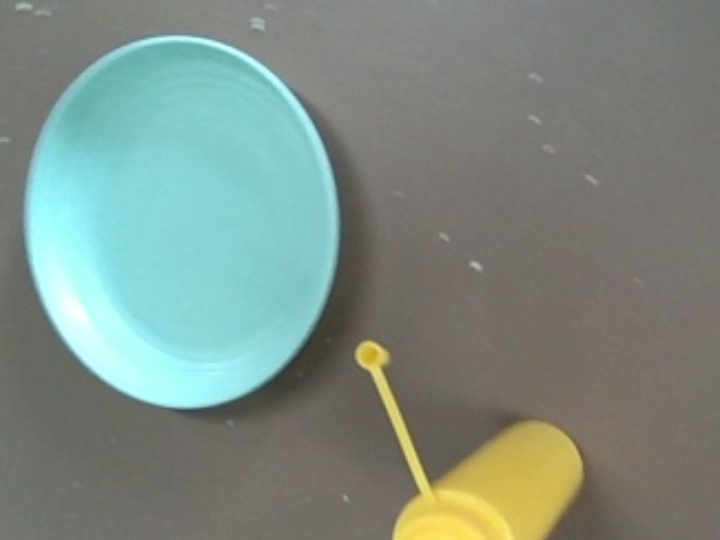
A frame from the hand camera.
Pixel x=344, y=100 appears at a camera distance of 466 millimeters.
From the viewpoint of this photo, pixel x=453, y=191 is 441 millimeters away.
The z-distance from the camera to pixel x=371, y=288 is 460 millimeters.
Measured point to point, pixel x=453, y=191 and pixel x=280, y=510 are 205 millimeters apart.
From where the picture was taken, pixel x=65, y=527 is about 552 millimeters away.
